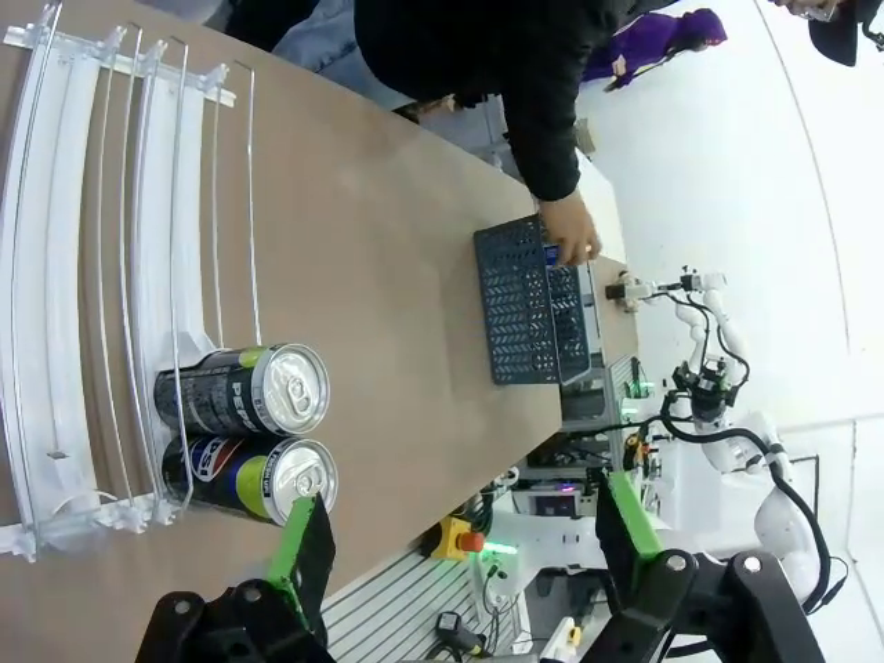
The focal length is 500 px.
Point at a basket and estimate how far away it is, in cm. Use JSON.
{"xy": [532, 303], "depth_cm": 83.5}
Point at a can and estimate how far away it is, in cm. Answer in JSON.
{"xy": [253, 390], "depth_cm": 27.0}
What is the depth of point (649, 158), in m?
3.865
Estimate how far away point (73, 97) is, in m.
0.282
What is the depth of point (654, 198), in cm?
386.3
